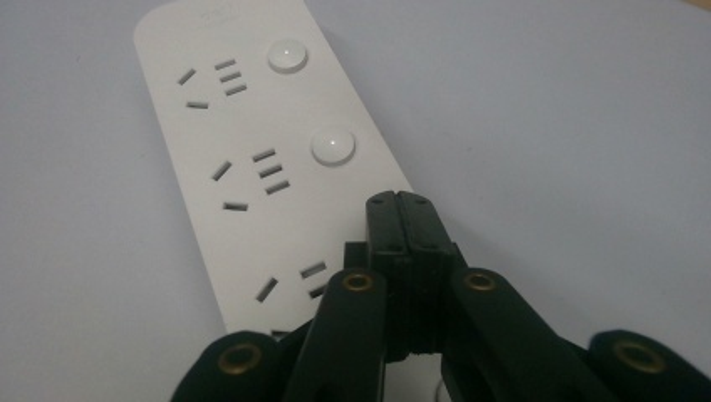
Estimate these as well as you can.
I'm about to grab the round white button seen at (x=287, y=51). How wide is it?
1.4 cm
